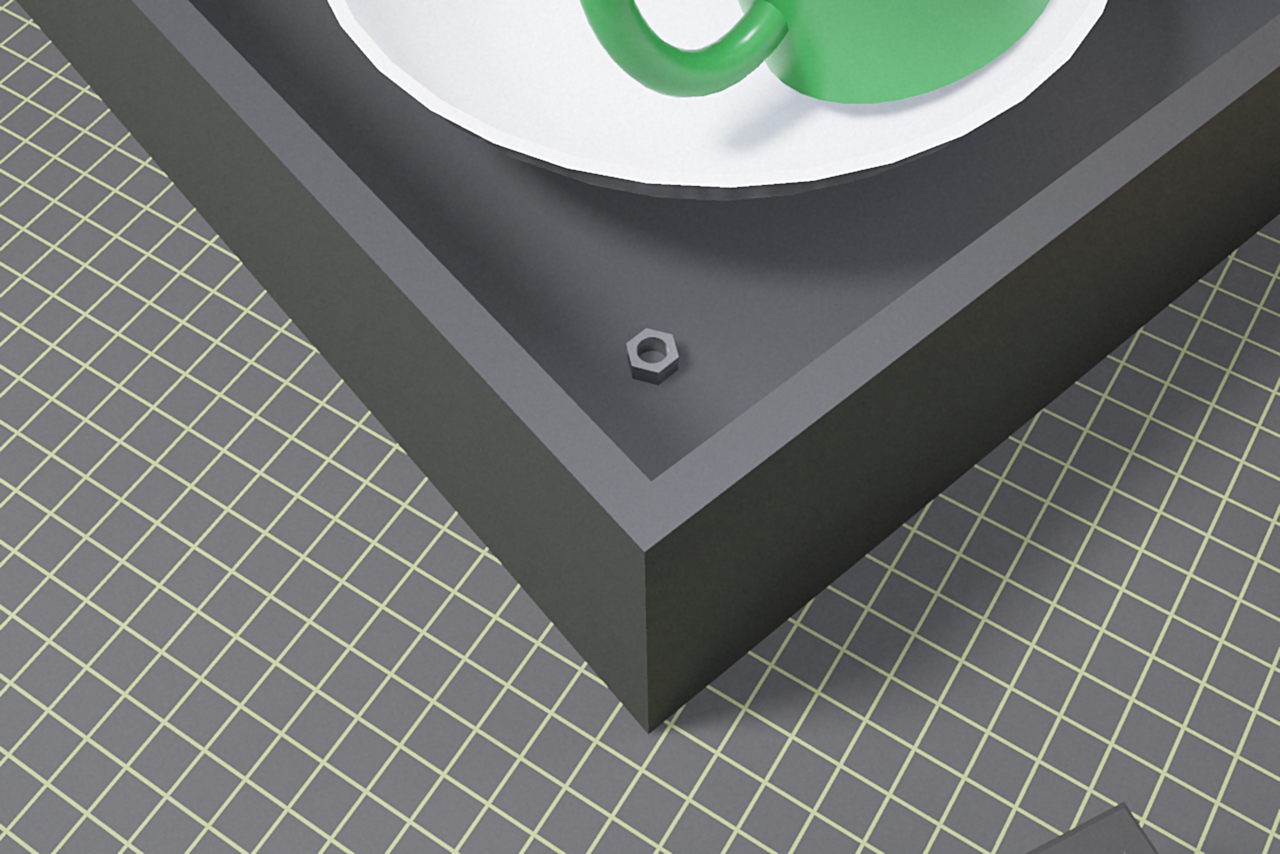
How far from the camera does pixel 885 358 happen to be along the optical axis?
183 mm

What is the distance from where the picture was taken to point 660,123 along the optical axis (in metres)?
0.299

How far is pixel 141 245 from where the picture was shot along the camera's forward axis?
0.291m

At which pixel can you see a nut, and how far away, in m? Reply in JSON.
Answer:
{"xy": [652, 344], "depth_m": 0.269}

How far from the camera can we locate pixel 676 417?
0.863 ft

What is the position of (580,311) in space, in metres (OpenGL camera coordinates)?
(-0.013, 0.024, -0.277)

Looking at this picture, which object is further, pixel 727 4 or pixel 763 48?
pixel 727 4

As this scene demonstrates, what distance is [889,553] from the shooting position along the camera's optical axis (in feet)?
0.822

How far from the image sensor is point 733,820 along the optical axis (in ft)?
0.738

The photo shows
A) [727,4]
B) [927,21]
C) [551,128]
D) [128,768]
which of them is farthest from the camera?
[727,4]

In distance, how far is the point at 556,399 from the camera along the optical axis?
0.181m

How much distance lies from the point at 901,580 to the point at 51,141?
0.219 meters

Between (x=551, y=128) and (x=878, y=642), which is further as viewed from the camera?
(x=551, y=128)

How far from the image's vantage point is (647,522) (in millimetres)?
171

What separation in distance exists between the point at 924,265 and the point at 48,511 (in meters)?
0.186

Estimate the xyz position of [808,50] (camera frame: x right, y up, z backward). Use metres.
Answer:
(0.036, 0.080, -0.280)

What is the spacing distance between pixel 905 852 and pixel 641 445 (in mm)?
90

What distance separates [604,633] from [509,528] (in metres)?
0.026
